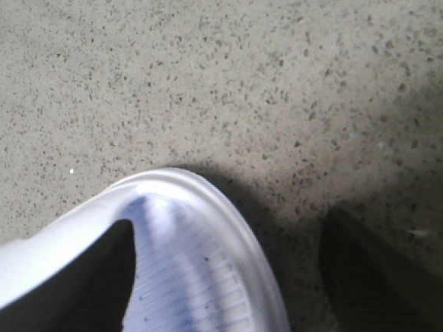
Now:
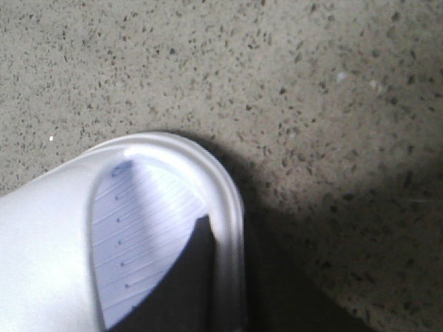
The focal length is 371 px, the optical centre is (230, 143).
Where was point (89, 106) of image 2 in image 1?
[111, 144]
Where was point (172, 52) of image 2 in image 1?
[194, 101]
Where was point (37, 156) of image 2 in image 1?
[56, 187]
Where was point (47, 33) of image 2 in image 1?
[74, 72]
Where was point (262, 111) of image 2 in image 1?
[277, 161]
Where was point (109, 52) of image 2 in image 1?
[133, 95]
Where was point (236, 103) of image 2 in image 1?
[253, 152]
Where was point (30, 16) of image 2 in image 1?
[58, 55]
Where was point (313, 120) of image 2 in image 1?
[325, 173]
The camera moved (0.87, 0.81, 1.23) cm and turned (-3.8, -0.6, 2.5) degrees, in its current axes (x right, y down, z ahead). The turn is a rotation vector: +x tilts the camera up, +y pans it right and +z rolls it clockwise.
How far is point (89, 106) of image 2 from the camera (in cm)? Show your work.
Match in image 1: (111, 144)
Lens distortion: small
With the camera's turn undone = (111, 144) rotated by (3.8, 0.6, -2.5) degrees = (115, 125)
Parallax in x = 115 - 89 = 26 px
Pixels from centre = 115 - 230 = -115 px
Depth = (focal length · move right - pixels from centre · move ahead) / parallax = (371 · 0.87 - (-115) · 1.23) / 26 = (322.77 - (-141.45)) / 26 = 464.22 / 26 = 17.9 cm
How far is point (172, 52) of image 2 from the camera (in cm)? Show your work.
Match in image 1: (194, 101)
Lens distortion: small
With the camera's turn undone = (194, 101) rotated by (3.8, 0.6, -2.5) degrees = (195, 77)
Parallax in y = 77 - 52 = 25 px
Pixels from centre = 77 - 143 = -66 px
Depth = (focal length · move down - pixels from centre · move ahead) / parallax = (371 · 0.81 - (-66) · 1.23) / 25 = (300.51 - (-81.18)) / 25 = 381.69 / 25 = 15.3 cm
